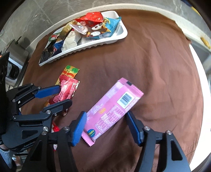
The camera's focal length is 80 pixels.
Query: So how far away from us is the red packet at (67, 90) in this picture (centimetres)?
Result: 14.5 cm
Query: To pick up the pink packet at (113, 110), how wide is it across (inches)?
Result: 1.8 in
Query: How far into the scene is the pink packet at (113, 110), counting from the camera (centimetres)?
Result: 11.6 cm
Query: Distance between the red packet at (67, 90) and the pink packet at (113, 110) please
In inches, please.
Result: 3.8 in
